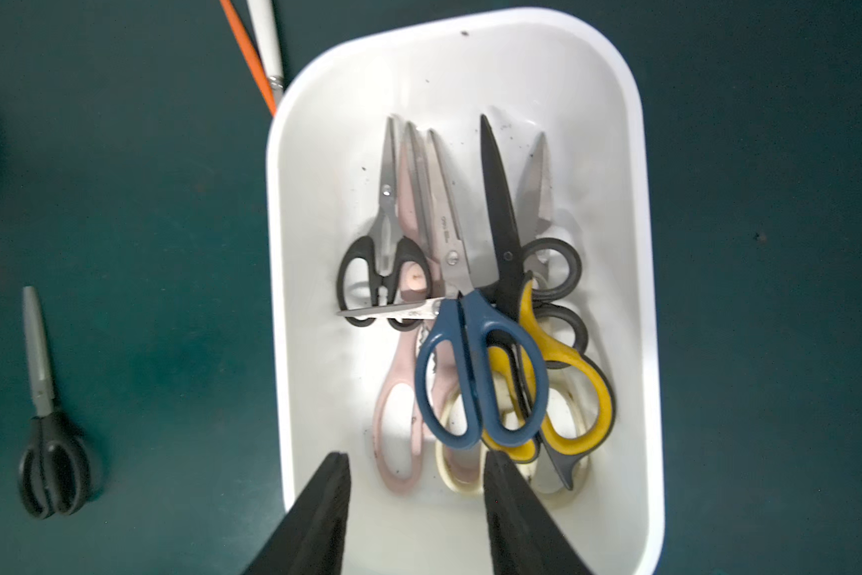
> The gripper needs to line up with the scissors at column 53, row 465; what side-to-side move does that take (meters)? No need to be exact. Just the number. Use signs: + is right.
-0.27
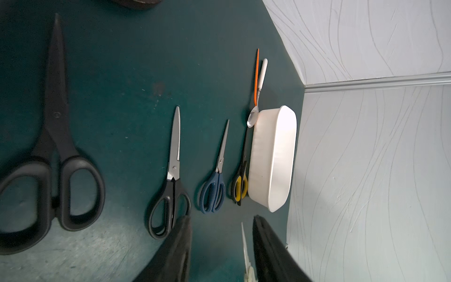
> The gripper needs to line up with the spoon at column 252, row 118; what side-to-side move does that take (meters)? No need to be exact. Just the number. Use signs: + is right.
0.07
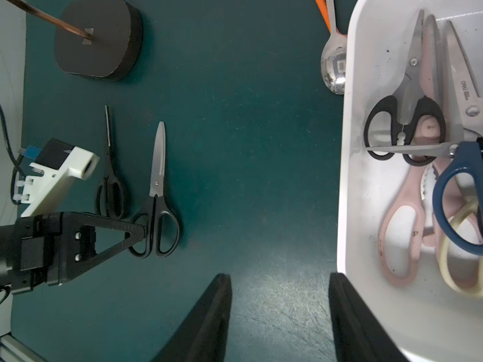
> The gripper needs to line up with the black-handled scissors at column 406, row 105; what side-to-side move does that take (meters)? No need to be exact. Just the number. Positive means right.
0.11
